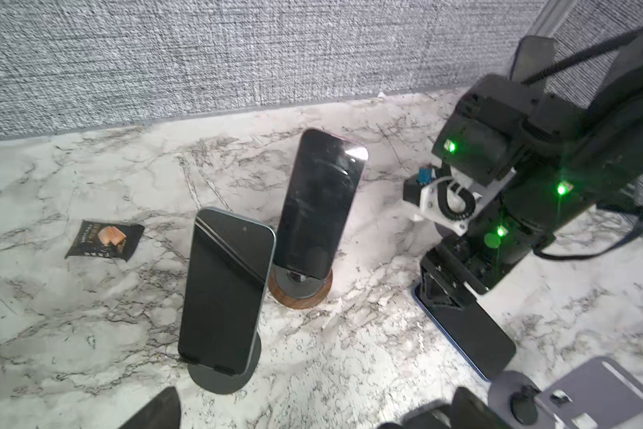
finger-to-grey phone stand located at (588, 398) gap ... 0.344 m
